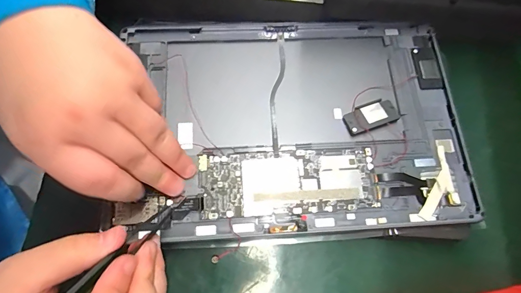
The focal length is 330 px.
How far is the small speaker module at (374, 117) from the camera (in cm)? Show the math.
Edges: (345, 125), (395, 107)
True size ≈ 4.0 cm
Size in pixels = sqrt((395 - 345)^2 + (125 - 107)^2) = 53 px
Depth = focal length * true size / size in pixels = 330 * 4.0 / 53 = 24.9 cm
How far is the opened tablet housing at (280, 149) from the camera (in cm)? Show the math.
Edges: (123, 28), (482, 218)
True size ≈ 30.7 cm
Size in pixels = sqrt((482 - 123)^2 + (218 - 28)^2) = 406 px
Depth = focal length * true size / size in pixels = 330 * 30.7 / 406 = 25.0 cm
